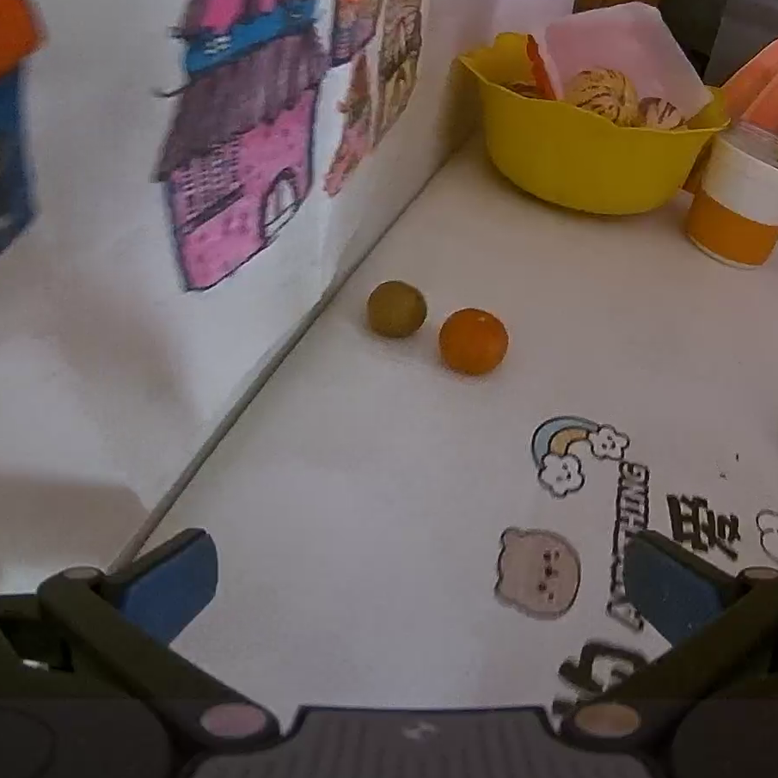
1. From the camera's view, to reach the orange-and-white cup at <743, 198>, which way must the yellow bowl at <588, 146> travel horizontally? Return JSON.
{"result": "right"}
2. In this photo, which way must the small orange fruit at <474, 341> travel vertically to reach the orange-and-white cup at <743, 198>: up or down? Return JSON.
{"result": "up"}
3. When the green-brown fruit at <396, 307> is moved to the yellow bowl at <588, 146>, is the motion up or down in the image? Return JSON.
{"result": "up"}
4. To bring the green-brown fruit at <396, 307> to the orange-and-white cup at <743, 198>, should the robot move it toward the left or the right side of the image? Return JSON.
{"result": "right"}
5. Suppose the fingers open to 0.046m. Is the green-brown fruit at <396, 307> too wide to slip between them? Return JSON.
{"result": false}
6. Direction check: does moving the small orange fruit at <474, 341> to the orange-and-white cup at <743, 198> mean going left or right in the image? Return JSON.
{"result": "right"}
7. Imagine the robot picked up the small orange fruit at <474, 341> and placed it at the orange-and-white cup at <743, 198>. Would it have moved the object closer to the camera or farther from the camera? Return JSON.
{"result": "farther"}
